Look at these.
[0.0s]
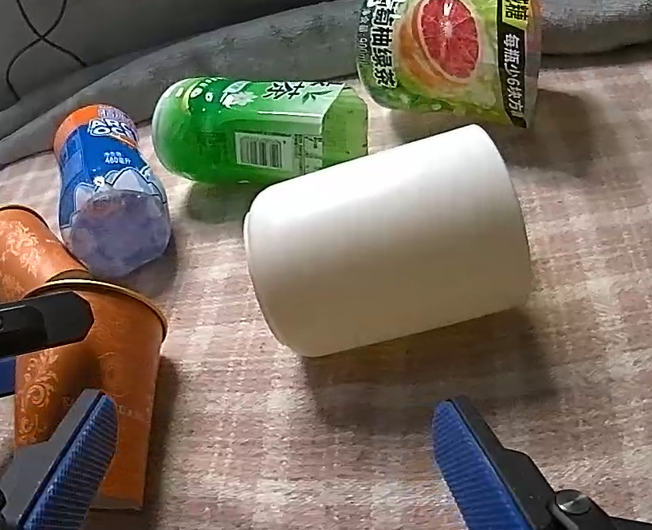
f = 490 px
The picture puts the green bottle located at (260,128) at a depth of 240 millimeters.
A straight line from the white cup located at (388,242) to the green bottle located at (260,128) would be 115 millimeters long.
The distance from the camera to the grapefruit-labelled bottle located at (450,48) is 226 millimeters.
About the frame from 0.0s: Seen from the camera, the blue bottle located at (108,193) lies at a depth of 231 millimeters.
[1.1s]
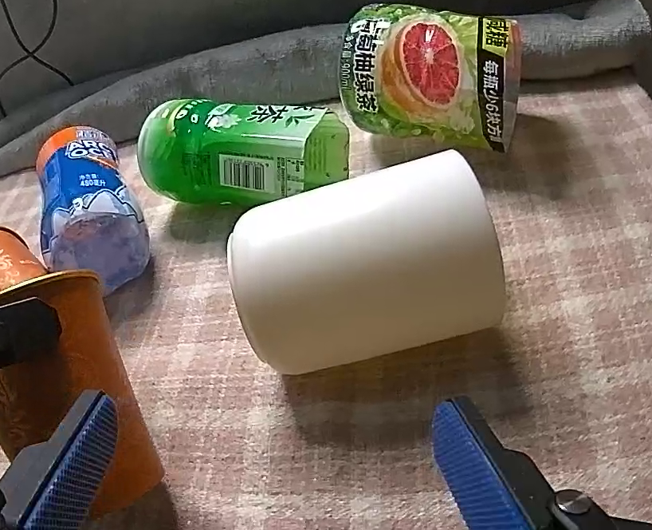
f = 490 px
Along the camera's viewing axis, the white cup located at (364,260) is 164 millimeters out.
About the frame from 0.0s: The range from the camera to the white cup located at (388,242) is 157 millimeters.
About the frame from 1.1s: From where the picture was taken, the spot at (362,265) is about 164 millimeters away.
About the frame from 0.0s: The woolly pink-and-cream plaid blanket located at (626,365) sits 164 millimeters from the camera.
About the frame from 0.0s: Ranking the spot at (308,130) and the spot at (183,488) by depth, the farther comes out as the spot at (308,130).
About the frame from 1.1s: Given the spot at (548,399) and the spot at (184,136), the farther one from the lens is the spot at (184,136).
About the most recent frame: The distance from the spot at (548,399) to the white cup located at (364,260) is 93 millimeters.
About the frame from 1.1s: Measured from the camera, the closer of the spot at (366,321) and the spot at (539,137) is the spot at (366,321).
